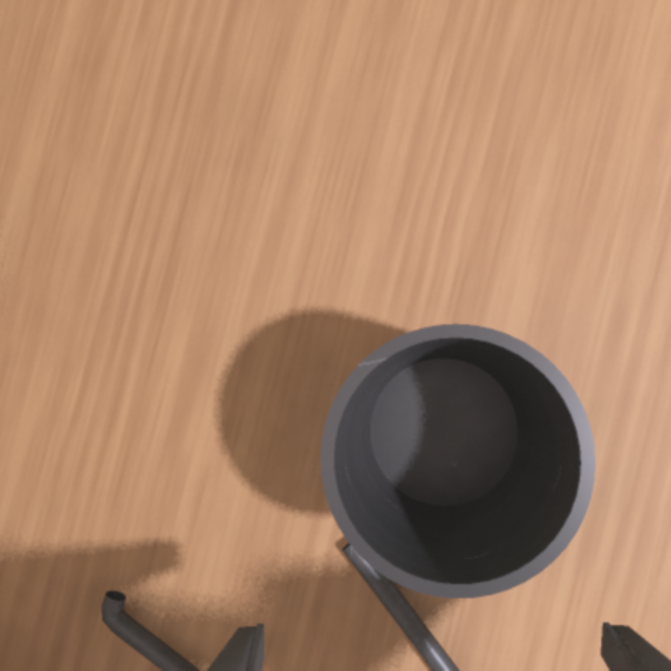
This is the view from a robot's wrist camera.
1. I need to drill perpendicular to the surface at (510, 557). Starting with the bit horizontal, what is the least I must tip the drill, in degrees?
~2 degrees
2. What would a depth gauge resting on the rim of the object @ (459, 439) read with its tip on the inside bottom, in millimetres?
~55 millimetres
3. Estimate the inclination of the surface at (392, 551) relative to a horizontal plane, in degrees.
~88 degrees
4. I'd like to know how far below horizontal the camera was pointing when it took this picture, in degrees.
~83 degrees
